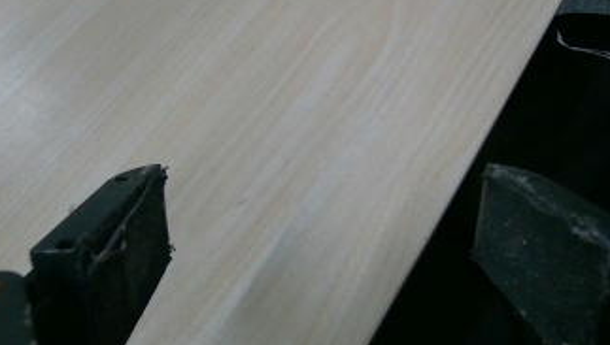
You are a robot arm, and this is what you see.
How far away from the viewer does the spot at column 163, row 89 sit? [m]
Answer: Roughly 0.167 metres.
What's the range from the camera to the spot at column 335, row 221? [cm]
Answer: Around 13.3 centimetres.
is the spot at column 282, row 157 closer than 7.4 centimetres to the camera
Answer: No.
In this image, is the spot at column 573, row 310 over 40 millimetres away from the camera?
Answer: Yes.
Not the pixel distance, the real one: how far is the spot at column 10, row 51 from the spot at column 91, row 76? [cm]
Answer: roughly 5.5 centimetres
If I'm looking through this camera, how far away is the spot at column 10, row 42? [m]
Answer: Approximately 0.197 metres.
